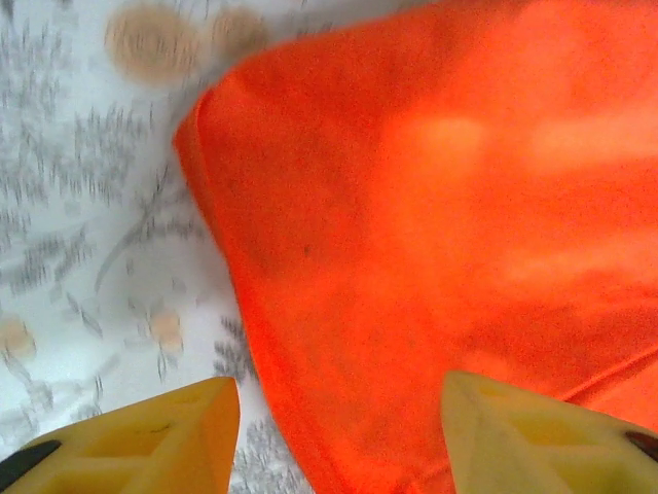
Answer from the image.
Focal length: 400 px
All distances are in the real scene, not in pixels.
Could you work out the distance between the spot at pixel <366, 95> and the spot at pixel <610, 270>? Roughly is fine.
7 inches
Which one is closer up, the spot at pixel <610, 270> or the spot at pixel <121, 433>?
the spot at pixel <121, 433>
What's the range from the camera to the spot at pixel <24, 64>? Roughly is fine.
7 inches
